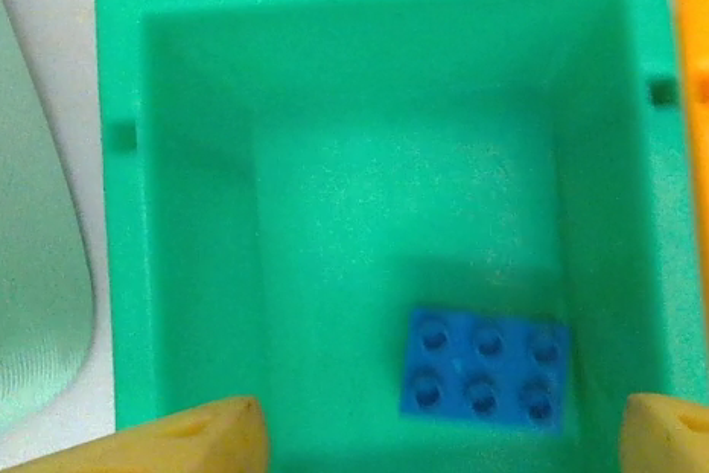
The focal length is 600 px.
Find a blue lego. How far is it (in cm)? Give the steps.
Location: (495, 371)
Opposite edges: (407, 360), (564, 378)
Apparent size = sqrt((564 - 407)**2 + (378 - 360)**2) = 158 px
Physical size ~ 4.6 cm
Depth = focal length * physical size / apparent size = 600 * 4.6 / 158 = 17.5 cm
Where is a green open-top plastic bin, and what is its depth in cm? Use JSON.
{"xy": [349, 143], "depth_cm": 19.6}
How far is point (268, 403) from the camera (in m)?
0.188
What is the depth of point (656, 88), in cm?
12.6
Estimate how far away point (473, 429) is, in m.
0.192
